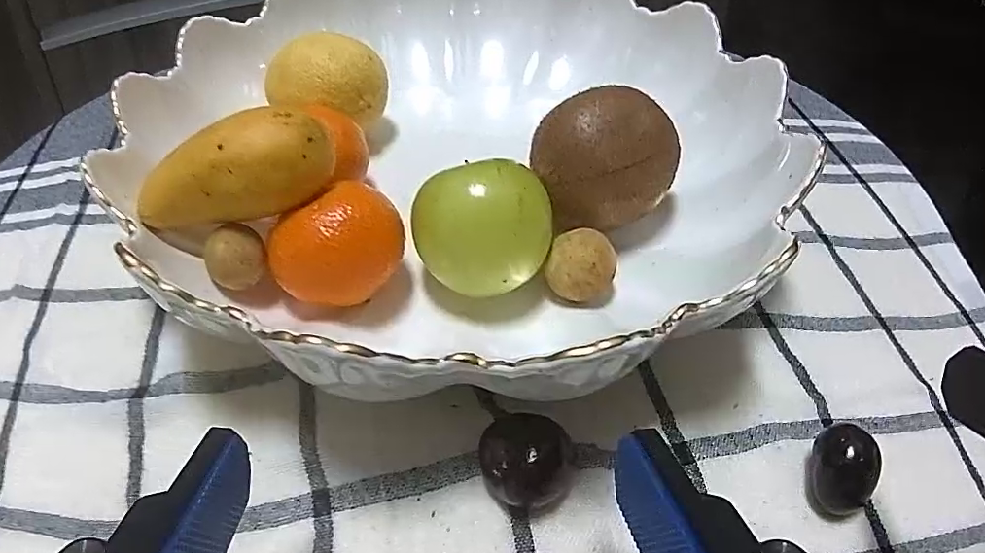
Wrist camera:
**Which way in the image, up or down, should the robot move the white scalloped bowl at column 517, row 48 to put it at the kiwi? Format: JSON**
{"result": "down"}

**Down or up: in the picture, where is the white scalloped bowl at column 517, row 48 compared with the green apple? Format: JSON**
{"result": "up"}

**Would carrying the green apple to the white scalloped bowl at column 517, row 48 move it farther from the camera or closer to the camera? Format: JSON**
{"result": "farther"}

